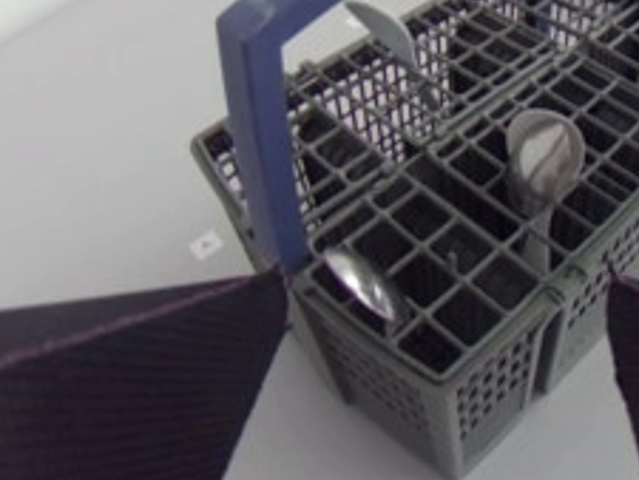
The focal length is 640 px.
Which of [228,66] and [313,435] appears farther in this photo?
[313,435]

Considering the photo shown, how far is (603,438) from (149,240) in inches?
11.05

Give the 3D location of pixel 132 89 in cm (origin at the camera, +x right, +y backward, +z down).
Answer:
(-15.4, -49.3, -11.3)

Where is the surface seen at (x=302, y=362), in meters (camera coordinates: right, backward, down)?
(-0.010, -0.326, 0.062)

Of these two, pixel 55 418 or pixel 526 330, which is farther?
pixel 526 330

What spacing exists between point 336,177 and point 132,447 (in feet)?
0.56

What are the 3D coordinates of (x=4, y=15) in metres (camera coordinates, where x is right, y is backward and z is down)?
(-0.337, -0.580, -0.206)

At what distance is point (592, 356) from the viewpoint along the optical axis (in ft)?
0.97

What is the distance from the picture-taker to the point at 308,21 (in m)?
0.15

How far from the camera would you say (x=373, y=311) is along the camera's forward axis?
7.73 inches

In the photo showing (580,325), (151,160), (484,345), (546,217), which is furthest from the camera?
(151,160)

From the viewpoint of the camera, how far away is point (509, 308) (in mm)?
199

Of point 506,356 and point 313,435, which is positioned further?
point 313,435

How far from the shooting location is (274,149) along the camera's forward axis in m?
0.17

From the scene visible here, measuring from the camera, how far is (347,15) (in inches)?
19.77

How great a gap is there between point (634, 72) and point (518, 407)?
0.16 m

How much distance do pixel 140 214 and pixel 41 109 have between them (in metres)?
0.17

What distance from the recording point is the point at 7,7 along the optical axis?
577mm

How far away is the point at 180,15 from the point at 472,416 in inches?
17.81

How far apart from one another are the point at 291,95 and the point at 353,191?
64 mm

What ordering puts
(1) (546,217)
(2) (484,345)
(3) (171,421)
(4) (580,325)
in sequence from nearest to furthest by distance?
(3) (171,421), (2) (484,345), (1) (546,217), (4) (580,325)

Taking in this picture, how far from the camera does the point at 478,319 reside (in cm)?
19.9

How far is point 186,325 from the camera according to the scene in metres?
0.08
